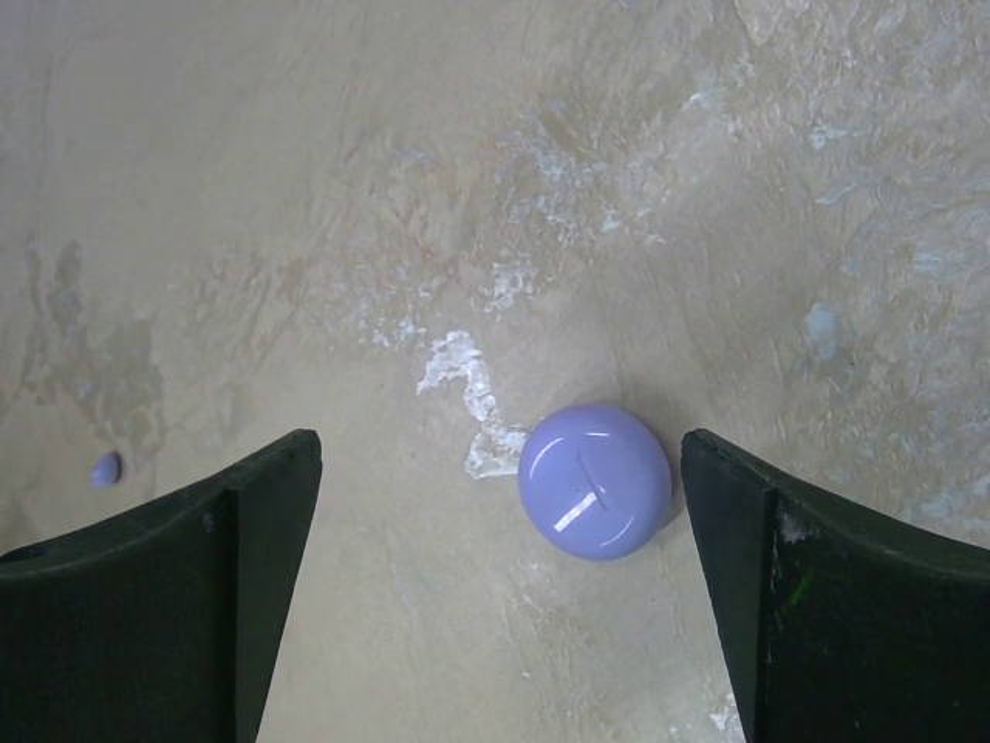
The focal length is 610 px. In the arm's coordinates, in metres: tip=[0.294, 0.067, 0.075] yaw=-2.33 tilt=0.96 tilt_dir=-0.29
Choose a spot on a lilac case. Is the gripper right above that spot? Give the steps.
Lilac case: at (596, 480)
Spot straight below the gripper: (578, 422)
Error right in the picture ≈ 0.006 m
Error up in the picture ≈ -0.016 m
Picture right, in the arm's axes = (cos(yaw), sin(yaw)) = (cos(-2.33), sin(-2.33)) = (-0.688, -0.725)
Picture up, in the arm's axes = (-sin(yaw), cos(yaw)) = (0.725, -0.688)
Move = error right * picture right + error up * picture up = 0.006 * (-0.688, -0.725) + (-0.016) * (0.725, -0.688) = (-0.016, 0.007) m
Target = tip + move = (0.294, 0.067) + (-0.016, 0.007) = (0.278, 0.074) m
Length of the move = sqrt((-0.016)^2 + 0.007^2) = 0.017 m
Lined up (within 0.02 m)? 0.017 < 0.02, so yes
